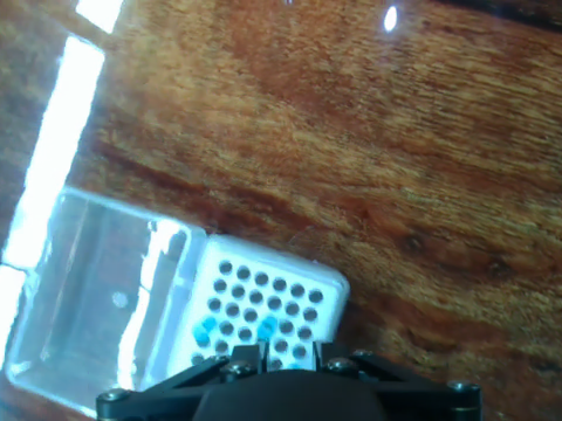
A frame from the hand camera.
**Question:** Range to pixel x=227, y=234 in millimetres? Tell me briefly.
**Answer:** Its depth is about 354 mm.

**Question:** Along the viewing direction, how far away is pixel x=464, y=84 in millimetres? Tell me briefly.
**Answer:** Pixel x=464, y=84 sits about 343 mm away.

**Question:** Say the depth of pixel x=228, y=61. I need it in millimetres. Tell me briefly.
**Answer:** I'd say 352 mm.

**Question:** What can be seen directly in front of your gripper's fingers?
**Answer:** a small white tray with round holes

**Question:** Estimate depth: the white rack at x=271, y=301. I need it in millimetres. Tell me briefly.
**Answer:** Looks like 298 mm.

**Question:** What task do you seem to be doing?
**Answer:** You seem to be handling small blue items at a white tray full of holes.

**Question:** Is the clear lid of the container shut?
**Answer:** No, the clear lid is open.

